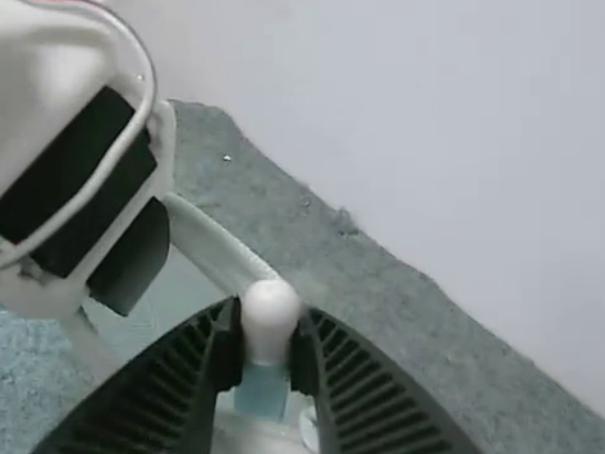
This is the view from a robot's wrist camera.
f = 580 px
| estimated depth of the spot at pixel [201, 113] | 59 cm. |
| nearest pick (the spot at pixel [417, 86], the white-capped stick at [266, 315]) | The white-capped stick at [266, 315]. |
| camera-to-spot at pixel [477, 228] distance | 45 cm. |
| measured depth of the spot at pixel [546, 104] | 40 cm. |
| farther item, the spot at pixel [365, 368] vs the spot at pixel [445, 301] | The spot at pixel [445, 301]. |
